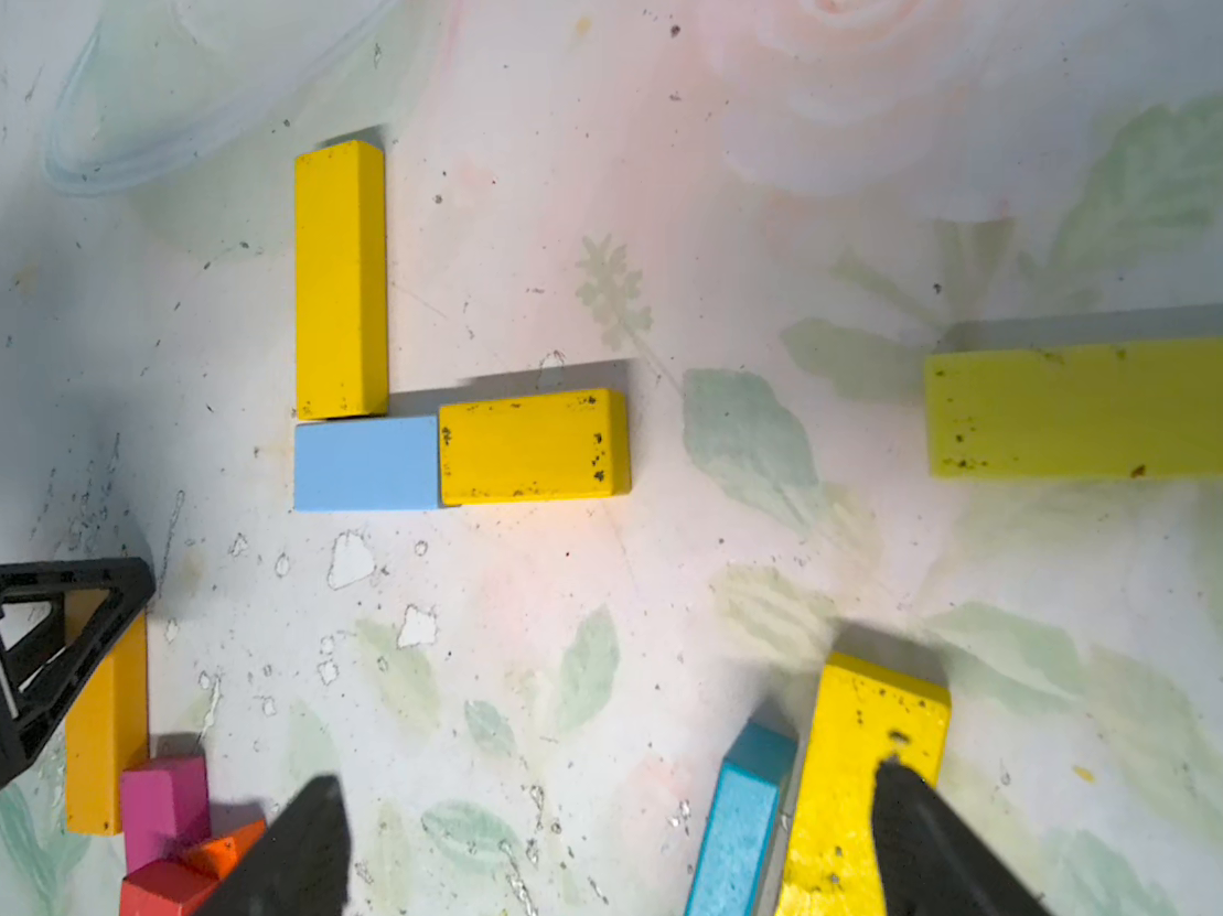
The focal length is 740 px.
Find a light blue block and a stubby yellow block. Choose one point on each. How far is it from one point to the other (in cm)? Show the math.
Light blue block: pixel (364, 460), depth: about 24.9 cm
Stubby yellow block: pixel (342, 281), depth: about 25.8 cm
Gap in the image plane: about 5.8 cm
Depth gap = 25.8 - 24.9 = 0.9 cm
Distance = sqrt(gap in the image plane^2 + depth gap^2) = sqrt(5.8^2 + 0.9^2) = 5.9 cm
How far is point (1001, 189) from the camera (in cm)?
19.2
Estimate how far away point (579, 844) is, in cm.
22.4
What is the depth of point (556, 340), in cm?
24.0
